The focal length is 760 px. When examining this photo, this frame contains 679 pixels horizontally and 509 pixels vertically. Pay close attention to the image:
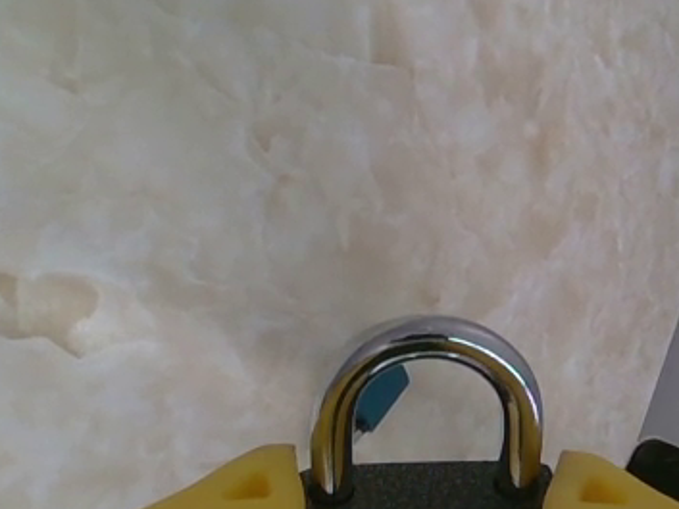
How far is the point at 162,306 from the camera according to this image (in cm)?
30.6

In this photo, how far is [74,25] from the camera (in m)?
0.261

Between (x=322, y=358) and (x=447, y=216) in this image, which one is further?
(x=447, y=216)

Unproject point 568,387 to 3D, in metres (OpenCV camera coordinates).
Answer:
(0.177, 0.102, 0.574)

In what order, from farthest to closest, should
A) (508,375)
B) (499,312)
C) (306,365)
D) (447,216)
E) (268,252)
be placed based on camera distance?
(499,312), (447,216), (306,365), (268,252), (508,375)

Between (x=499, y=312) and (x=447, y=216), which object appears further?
(x=499, y=312)

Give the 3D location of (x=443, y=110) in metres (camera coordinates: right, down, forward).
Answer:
(0.056, -0.078, 0.404)

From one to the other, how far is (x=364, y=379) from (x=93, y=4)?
0.223 m

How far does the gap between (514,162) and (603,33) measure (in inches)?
5.23

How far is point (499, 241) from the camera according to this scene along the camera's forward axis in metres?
0.466

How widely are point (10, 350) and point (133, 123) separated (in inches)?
3.51

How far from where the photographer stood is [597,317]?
0.585 m

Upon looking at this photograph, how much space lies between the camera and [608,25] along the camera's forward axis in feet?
1.690

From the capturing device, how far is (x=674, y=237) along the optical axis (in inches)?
26.40

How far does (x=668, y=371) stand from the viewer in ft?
2.531

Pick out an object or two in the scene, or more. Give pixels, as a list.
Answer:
- curved chrome shackle [429,369]

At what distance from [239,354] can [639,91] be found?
39.7 cm

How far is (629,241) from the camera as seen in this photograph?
1.984ft
